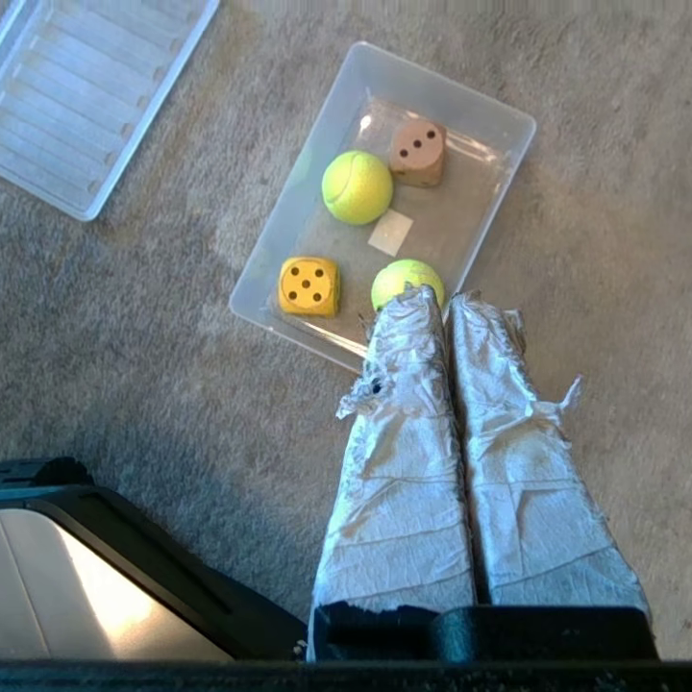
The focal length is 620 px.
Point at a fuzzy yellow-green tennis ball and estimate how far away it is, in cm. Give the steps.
Location: (355, 176)
Endpoints: (357, 150), (357, 224)
Size in pixels = 224 − 150 = 74 px
True size ≈ 6.5 cm
Distance = focal length × true size ÷ size in pixels = 620 × 6.5 ÷ 74 = 54.5 cm
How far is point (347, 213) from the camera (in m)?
0.557
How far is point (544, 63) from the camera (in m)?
0.606
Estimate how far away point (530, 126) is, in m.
0.531
